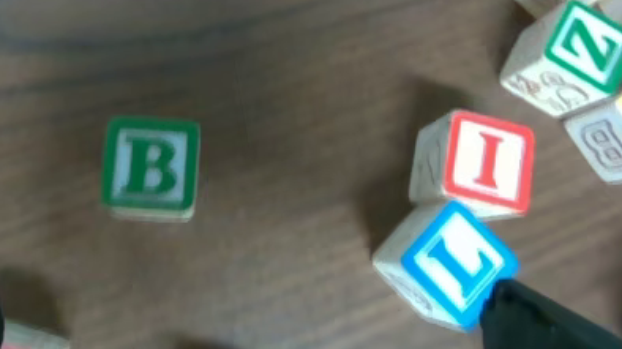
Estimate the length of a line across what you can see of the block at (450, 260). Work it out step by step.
True size ≈ 3.6 cm
Edges: (411, 302), (484, 226)
Size in the image = sqrt((484 - 411)^2 + (302 - 226)^2) = 105 px
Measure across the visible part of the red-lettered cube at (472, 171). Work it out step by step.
True size ≈ 3.2 cm
Edges: (466, 204), (484, 116)
Size in the image = sqrt((484 - 466)^2 + (204 - 116)^2) = 90 px
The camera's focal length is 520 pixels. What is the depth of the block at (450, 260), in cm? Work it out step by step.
Distance from the camera = focal length * true size / size in the image = 520 * 3.6 / 105 = 17.8 cm
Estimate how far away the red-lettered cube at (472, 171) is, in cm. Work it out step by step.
Distance from the camera = focal length * true size / size in the image = 520 * 3.2 / 90 = 18.5 cm
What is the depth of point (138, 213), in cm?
17.8
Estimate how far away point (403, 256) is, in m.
0.17
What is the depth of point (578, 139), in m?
0.21
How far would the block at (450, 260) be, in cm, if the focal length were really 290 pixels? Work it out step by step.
Distance from the camera = focal length * true size / size in the image = 290 * 3.6 / 105 = 9.9 cm
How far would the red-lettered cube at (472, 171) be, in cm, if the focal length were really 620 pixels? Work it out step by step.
Distance from the camera = focal length * true size / size in the image = 620 * 3.2 / 90 = 22.0 cm
